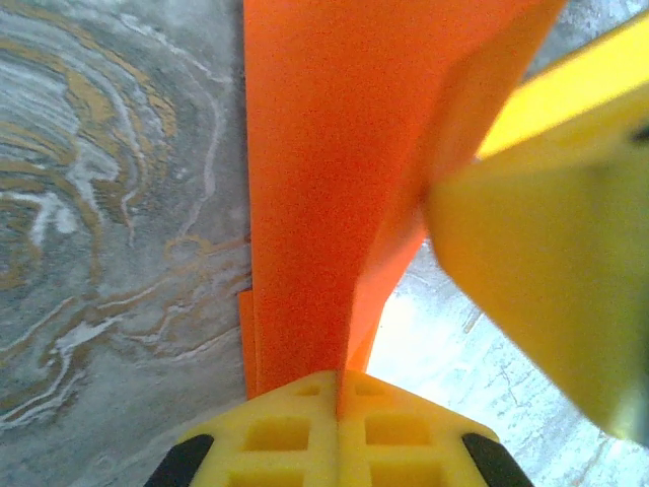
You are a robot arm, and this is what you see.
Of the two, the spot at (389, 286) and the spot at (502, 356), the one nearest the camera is the spot at (389, 286).
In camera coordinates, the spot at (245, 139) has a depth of 89 mm.
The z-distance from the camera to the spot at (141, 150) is 79 mm.
